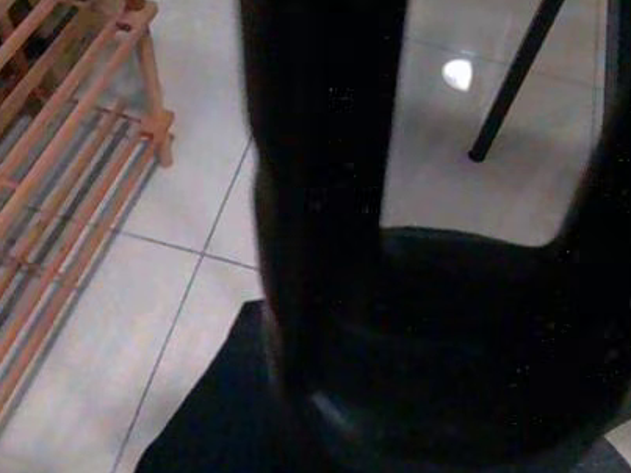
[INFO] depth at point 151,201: 0.92 meters
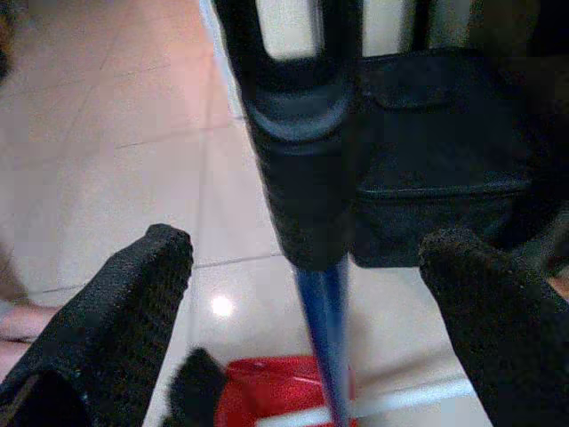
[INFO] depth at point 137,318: 0.07 meters
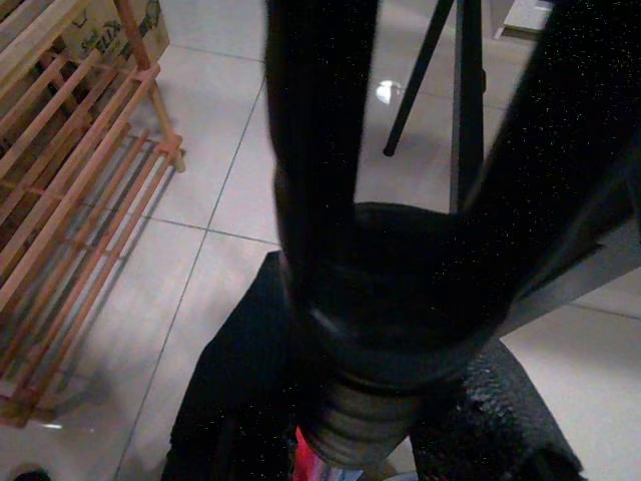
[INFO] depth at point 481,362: 0.06 meters
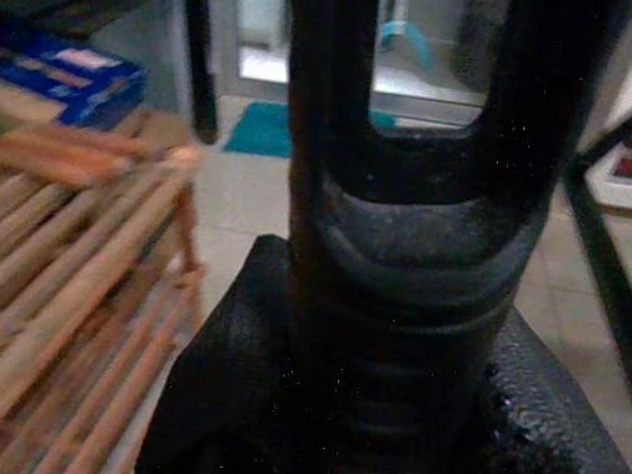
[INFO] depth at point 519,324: 0.07 meters
